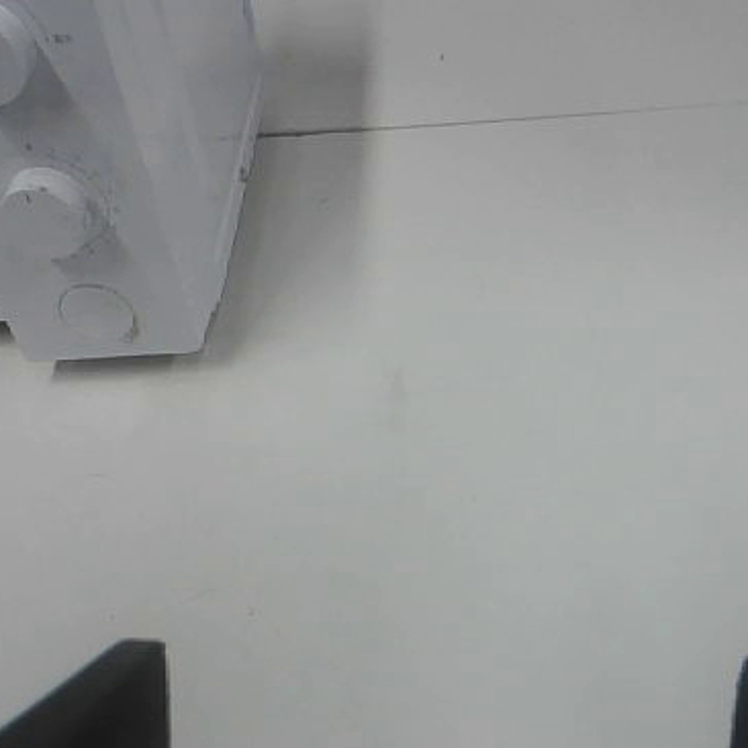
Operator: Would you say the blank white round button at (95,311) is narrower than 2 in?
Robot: Yes.
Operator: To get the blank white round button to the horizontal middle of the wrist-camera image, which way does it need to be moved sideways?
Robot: right
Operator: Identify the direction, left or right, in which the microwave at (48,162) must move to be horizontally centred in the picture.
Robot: right
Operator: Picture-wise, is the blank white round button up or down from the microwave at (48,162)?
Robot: down
